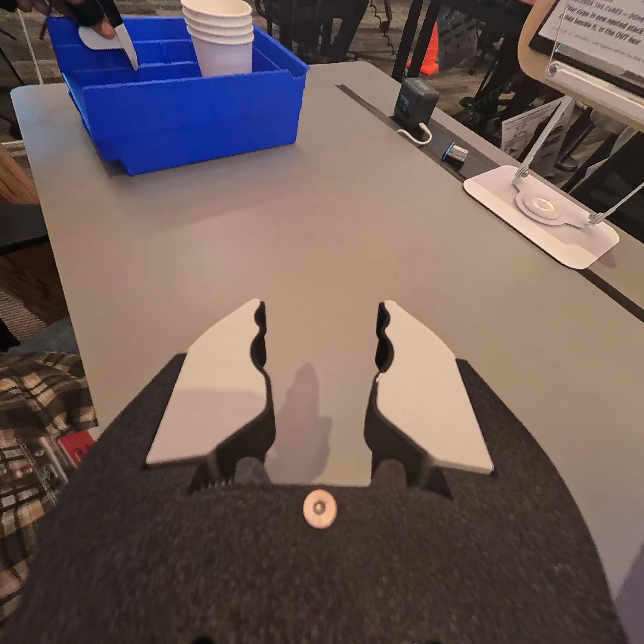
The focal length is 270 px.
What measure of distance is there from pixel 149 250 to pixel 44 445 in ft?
0.709

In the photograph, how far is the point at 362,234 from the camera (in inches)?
14.50

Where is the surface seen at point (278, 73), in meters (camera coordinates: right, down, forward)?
(-0.057, -0.330, 0.359)

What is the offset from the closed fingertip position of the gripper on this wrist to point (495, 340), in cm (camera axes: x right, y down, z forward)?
(19.6, 3.0, 16.2)

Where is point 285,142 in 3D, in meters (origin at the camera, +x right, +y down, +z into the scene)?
(-0.061, -0.300, 0.452)

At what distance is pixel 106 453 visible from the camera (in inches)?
2.40

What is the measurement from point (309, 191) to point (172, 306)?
10.13 inches

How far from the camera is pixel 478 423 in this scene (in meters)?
0.069

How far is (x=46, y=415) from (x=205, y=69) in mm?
515

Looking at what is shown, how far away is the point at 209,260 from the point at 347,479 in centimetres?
26.7

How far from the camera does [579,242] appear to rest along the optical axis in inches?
16.34

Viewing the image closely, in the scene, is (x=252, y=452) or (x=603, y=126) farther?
(x=603, y=126)

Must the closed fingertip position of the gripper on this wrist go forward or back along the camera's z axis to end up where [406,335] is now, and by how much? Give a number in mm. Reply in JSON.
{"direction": "back", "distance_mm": 42}

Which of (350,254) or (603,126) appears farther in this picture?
(603,126)

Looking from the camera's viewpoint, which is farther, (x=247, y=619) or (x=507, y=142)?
(x=507, y=142)

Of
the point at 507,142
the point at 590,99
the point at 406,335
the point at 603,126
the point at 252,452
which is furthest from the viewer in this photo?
the point at 603,126

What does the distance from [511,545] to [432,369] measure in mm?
46

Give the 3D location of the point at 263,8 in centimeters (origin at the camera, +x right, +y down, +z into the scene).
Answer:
(-41.5, -222.7, 191.7)

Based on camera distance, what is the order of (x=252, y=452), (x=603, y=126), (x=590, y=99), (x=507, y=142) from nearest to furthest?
(x=252, y=452)
(x=590, y=99)
(x=507, y=142)
(x=603, y=126)

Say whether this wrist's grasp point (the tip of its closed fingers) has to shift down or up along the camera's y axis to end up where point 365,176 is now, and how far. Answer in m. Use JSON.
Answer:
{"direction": "up", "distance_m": 0.228}

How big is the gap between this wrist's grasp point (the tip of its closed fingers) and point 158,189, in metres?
0.354

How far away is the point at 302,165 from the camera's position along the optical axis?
1.427 ft

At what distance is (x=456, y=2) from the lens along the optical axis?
1.433 m

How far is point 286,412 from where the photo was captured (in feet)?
0.781

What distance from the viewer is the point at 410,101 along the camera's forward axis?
0.519 m

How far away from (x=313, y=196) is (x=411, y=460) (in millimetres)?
400

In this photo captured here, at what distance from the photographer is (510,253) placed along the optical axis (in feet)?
1.270
